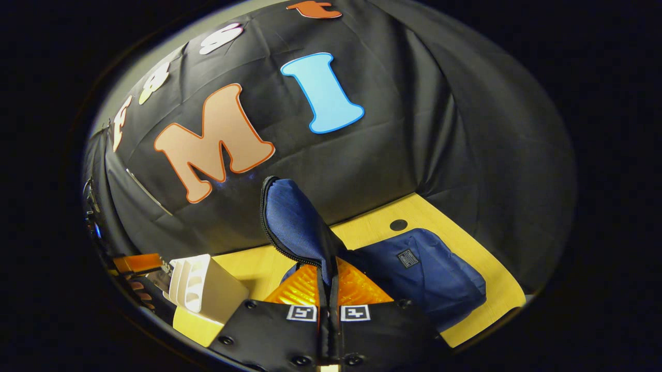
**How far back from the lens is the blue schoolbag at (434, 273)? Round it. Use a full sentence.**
From the viewpoint of this photo, the blue schoolbag at (434, 273) is 21 cm away.

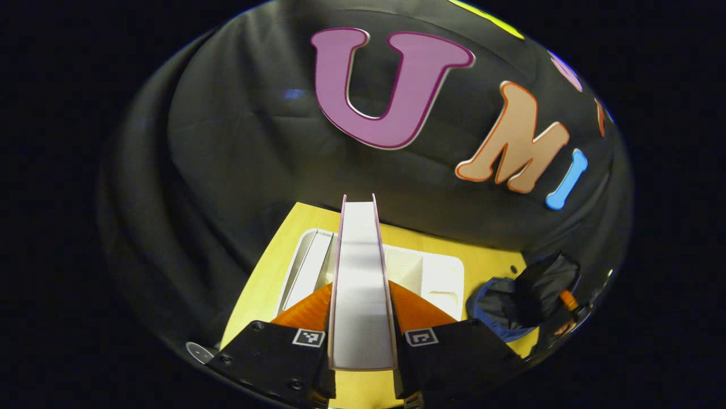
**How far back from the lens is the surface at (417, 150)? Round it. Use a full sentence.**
From the viewpoint of this photo, the surface at (417, 150) is 35 cm away.

